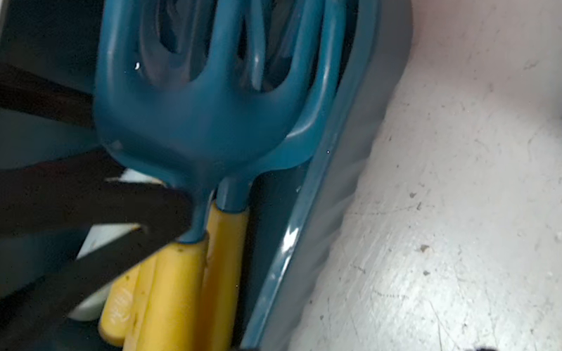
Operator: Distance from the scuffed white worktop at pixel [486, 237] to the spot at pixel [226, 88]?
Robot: 112 mm or so.
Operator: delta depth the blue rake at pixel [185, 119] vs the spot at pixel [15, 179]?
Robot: Approximately 33 mm.
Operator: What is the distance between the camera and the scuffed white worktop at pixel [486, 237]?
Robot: I'd estimate 174 mm.
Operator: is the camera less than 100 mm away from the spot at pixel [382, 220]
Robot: no
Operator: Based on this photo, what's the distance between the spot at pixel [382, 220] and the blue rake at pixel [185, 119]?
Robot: I'd say 87 mm.
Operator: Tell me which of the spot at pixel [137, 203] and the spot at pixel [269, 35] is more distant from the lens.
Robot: the spot at pixel [269, 35]
